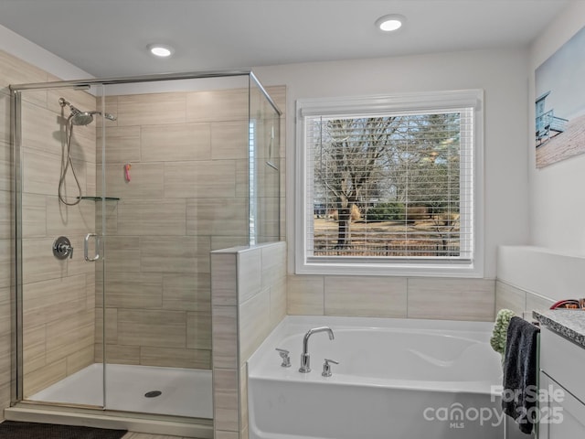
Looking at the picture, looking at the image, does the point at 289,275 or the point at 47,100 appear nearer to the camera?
the point at 47,100

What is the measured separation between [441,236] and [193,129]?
1.93 meters

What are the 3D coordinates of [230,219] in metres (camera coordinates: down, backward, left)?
(0.00, -2.48, 0.39)

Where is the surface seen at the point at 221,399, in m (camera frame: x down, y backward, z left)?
(0.92, -2.00, 0.36)

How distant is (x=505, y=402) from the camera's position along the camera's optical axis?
1.52 m

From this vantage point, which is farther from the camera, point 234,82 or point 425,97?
point 425,97

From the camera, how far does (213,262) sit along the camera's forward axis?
1971 mm

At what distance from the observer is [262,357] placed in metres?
2.31

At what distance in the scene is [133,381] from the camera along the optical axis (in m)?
2.50

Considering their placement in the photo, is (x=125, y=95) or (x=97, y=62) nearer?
(x=125, y=95)

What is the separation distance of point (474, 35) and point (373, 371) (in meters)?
2.34

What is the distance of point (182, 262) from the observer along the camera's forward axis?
100 inches

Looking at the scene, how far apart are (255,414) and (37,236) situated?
1773mm

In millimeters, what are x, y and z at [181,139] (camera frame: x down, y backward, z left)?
(-507, -2484, 704)

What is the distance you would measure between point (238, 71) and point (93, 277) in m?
1.60

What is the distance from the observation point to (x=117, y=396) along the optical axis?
8.04ft

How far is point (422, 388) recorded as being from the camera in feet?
6.26

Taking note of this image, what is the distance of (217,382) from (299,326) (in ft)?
3.44

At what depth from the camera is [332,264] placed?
9.92 feet

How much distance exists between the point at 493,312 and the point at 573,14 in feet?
6.27

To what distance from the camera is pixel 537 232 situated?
2627mm
